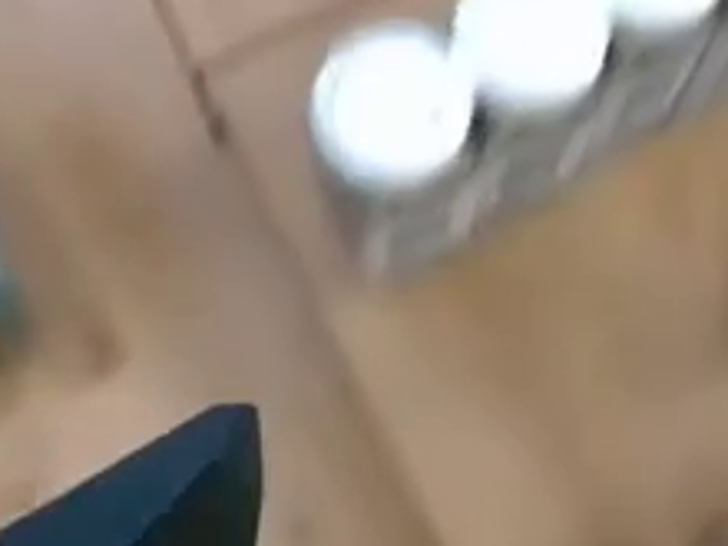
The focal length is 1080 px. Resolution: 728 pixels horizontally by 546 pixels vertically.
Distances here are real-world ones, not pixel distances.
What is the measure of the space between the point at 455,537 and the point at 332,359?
0.095 meters

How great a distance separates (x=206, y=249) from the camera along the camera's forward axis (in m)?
0.445

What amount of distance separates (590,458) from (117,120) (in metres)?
0.241

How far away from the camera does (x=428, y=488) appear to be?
374mm

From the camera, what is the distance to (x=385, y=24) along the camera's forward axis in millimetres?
466

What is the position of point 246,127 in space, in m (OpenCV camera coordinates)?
(-0.044, -0.055, 0.411)

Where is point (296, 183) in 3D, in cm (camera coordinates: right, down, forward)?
(-2.4, -3.3, 40.5)

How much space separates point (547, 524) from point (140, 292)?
7.36 inches

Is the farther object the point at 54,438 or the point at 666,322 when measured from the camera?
the point at 54,438

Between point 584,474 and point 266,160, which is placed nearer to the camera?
point 584,474

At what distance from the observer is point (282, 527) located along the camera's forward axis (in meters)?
0.414

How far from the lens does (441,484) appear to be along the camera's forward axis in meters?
0.374

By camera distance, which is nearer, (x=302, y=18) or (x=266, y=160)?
(x=266, y=160)

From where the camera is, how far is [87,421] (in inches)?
16.83

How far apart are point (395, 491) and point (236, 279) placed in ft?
0.350

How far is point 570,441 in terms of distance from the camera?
1.230ft

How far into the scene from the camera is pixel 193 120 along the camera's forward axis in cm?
46.0

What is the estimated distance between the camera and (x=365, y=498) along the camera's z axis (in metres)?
0.416

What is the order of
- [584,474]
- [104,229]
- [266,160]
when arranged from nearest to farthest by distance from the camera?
[584,474], [266,160], [104,229]

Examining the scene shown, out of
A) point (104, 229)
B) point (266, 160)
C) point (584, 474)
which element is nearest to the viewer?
point (584, 474)

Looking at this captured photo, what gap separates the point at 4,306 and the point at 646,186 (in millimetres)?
247

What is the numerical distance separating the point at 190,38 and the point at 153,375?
148mm

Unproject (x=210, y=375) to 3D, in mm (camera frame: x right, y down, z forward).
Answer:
(-60, 41, 431)
